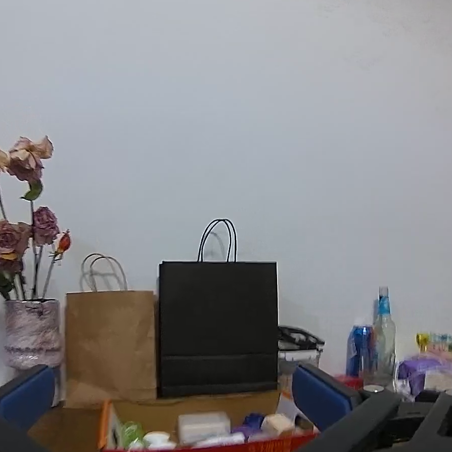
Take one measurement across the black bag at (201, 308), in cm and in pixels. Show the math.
Physical span ≈ 25.2 cm
Endpoints: (159, 308), (277, 308)
Apparent span = 277 - 159 = 118 px
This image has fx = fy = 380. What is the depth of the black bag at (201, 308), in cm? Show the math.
Depth = focal length · physical span / apparent span = 380 · 25.2 / 118 = 81.2 cm
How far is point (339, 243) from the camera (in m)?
0.921
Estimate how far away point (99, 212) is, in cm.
88.5
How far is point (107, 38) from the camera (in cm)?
91.3
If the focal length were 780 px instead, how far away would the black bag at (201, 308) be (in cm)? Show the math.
Depth = focal length · physical span / apparent span = 780 · 25.2 / 118 = 166.6 cm
